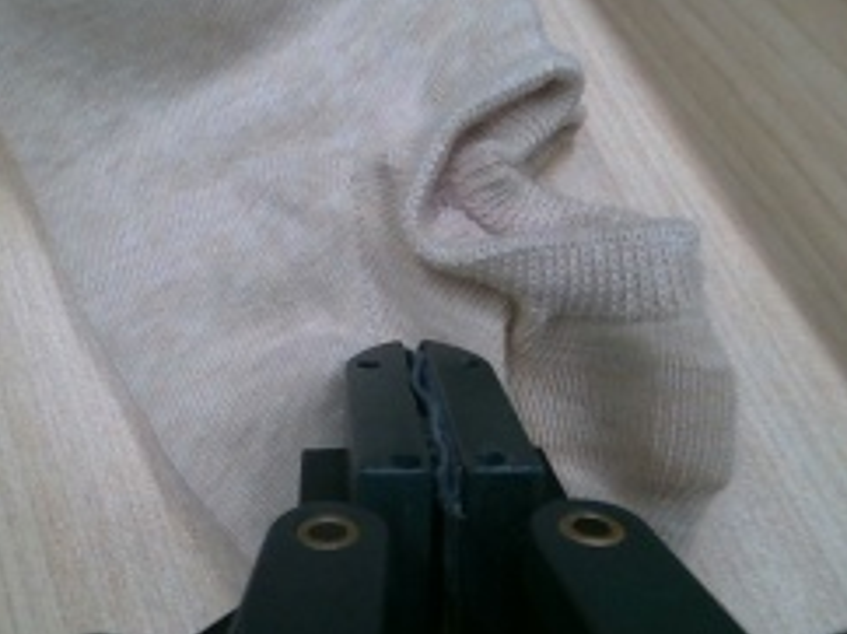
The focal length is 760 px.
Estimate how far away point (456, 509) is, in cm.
6.6
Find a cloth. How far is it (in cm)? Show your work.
Pixel: (281, 99)
Edge pixels: (86, 320), (578, 77)
Size in the image = √((578 - 86)² + (320 - 77)²) = 549 px
Physical size ≈ 8.5 cm
Distance from the camera = focal length · physical size / size in the image = 760 · 8.5 / 549 = 11.8 cm
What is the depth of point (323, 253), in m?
0.112
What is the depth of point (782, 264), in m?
0.121
